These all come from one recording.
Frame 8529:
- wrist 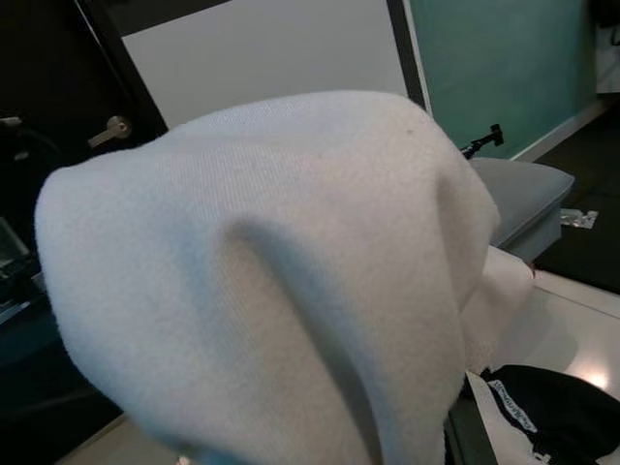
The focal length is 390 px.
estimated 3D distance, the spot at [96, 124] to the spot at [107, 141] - 50 millimeters
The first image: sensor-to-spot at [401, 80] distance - 1244 millimeters
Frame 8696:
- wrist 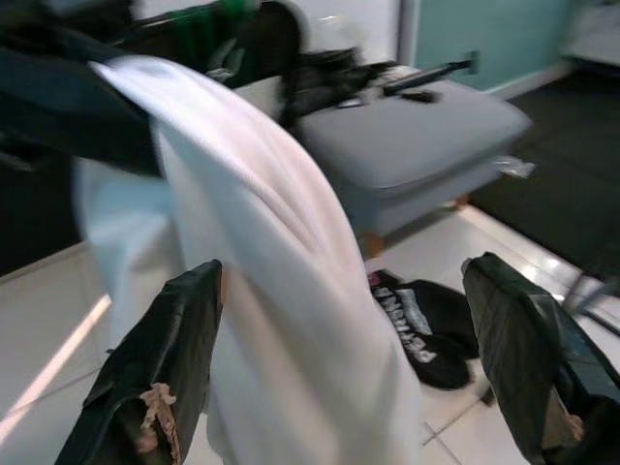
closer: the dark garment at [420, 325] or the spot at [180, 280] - the spot at [180, 280]
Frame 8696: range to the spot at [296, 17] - 774 millimeters
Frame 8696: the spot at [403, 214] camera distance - 959 millimeters
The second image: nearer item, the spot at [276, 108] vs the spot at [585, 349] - the spot at [585, 349]
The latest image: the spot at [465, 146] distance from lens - 913 millimeters
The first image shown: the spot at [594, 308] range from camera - 970 millimeters
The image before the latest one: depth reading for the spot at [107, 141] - 981 millimeters
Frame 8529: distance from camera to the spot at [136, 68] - 902 millimeters
